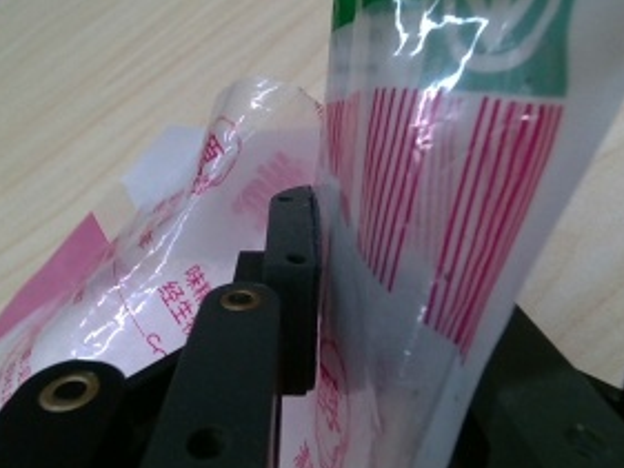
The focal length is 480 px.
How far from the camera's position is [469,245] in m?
0.053

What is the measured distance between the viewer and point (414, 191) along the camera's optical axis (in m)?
0.056

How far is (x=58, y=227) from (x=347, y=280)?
0.544 feet

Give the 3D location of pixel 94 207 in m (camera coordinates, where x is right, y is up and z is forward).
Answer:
(-0.089, 0.011, 0.194)

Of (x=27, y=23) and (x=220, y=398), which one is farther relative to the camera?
(x=27, y=23)

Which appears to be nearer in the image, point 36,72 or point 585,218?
point 585,218

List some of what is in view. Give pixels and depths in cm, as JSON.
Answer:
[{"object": "packet", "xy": [436, 185], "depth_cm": 5.4}]

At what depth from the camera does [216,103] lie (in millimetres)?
185

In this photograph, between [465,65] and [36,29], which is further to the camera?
[36,29]

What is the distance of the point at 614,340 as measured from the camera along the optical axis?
111mm

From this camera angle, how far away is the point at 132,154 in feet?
0.656

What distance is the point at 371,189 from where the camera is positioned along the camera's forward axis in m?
0.062

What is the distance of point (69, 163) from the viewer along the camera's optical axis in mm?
212

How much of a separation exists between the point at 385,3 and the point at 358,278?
1.40 inches

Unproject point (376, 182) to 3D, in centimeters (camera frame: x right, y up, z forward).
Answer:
(0.8, 0.6, 6.1)

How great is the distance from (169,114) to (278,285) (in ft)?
0.482

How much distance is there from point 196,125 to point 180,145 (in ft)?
0.035

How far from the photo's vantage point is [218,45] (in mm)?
212
